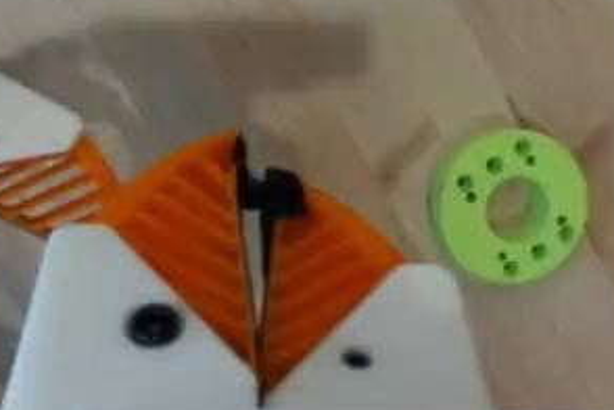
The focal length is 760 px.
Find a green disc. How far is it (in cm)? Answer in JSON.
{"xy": [512, 258], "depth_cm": 43.1}
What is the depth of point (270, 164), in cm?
42.4
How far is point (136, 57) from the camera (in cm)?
40.8
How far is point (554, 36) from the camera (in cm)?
44.0
